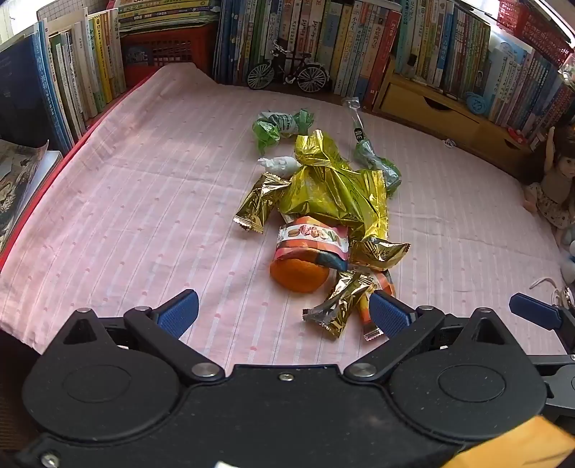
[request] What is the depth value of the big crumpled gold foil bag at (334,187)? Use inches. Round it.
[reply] 12 in
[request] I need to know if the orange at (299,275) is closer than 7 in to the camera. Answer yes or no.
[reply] no
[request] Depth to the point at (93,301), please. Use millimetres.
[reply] 246 mm
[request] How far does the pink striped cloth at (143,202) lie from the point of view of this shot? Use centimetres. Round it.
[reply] 33 cm
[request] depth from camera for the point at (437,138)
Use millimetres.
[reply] 523 mm
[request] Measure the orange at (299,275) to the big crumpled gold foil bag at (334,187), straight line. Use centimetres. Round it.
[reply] 11 cm
